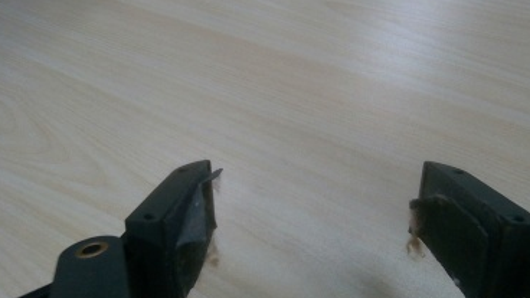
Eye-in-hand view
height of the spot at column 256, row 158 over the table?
Approximately 0.0 centimeters

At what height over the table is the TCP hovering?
Approximately 3.6 centimeters

